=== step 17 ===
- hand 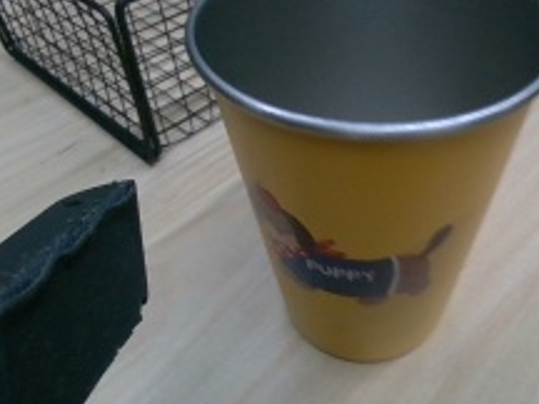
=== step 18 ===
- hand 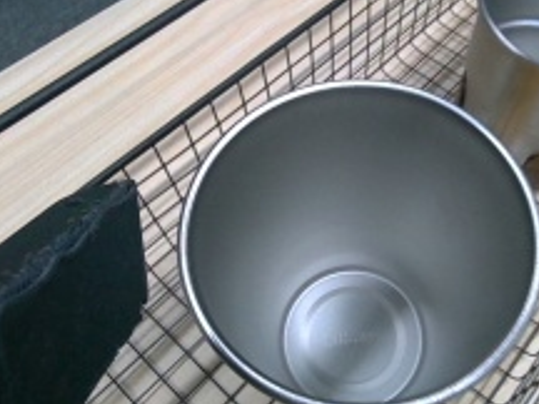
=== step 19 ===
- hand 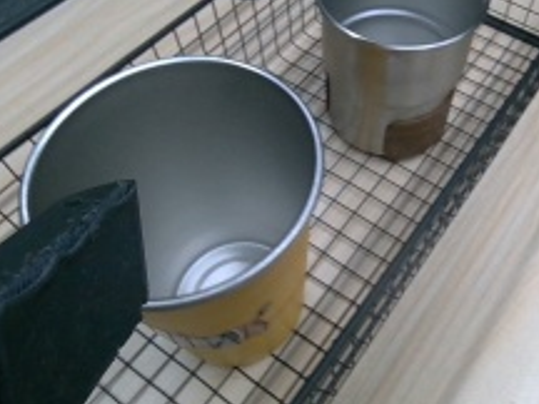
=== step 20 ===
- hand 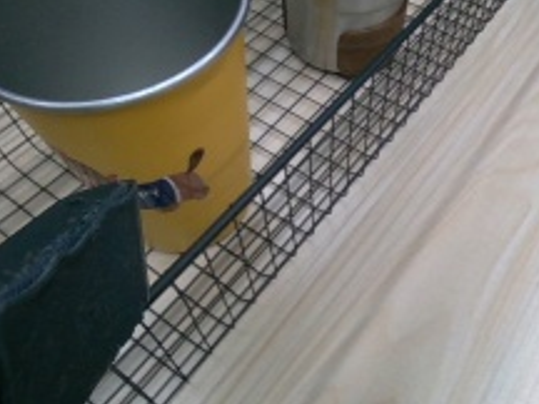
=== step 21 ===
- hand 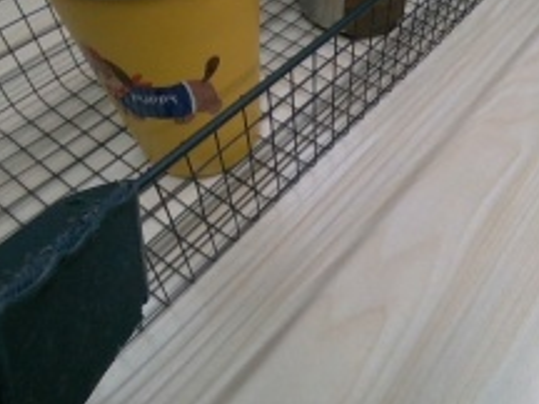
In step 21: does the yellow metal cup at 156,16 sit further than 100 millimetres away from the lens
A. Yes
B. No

A

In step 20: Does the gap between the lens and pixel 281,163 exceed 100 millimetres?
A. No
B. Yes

B

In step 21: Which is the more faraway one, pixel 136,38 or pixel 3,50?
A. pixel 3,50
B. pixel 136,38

A

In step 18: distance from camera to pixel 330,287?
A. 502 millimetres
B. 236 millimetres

B

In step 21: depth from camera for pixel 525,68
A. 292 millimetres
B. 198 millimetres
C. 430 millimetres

A

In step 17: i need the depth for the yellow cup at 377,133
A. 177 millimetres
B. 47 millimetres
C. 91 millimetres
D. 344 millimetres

C

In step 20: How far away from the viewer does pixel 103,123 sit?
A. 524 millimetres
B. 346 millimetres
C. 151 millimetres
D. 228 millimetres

C

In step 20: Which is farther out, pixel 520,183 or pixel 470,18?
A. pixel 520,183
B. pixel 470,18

B

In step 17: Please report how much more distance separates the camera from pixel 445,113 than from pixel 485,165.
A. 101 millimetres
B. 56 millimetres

B

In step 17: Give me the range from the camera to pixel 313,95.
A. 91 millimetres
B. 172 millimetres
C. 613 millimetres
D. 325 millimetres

B

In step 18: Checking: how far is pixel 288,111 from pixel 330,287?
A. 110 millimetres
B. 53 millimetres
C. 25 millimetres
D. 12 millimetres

A

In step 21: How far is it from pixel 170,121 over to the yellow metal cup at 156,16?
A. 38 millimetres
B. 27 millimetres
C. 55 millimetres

C

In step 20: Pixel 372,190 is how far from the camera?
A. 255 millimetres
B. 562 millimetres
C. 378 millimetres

A

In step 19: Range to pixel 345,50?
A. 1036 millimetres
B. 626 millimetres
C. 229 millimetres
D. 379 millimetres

C

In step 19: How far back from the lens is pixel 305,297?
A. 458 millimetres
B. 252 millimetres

B

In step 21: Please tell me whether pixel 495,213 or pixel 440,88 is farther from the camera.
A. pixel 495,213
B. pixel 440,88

B

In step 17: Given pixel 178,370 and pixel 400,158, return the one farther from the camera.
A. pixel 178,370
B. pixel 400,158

A

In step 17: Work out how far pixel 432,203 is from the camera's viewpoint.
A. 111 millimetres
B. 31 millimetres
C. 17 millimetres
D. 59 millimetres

A

